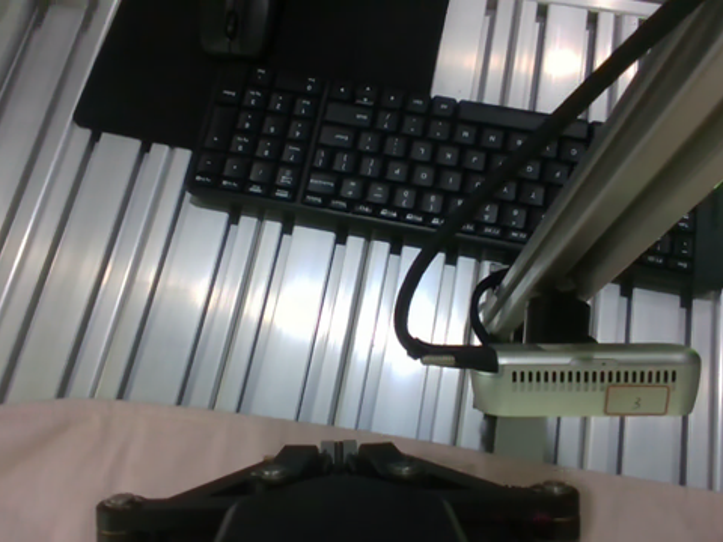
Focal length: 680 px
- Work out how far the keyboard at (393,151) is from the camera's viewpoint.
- Approximately 481 millimetres
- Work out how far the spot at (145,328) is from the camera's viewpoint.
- Approximately 468 millimetres
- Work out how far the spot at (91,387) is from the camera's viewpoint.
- Approximately 454 millimetres
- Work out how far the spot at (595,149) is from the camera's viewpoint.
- Approximately 239 millimetres
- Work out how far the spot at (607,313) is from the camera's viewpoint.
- Approximately 469 millimetres
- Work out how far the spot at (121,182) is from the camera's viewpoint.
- Approximately 503 millimetres
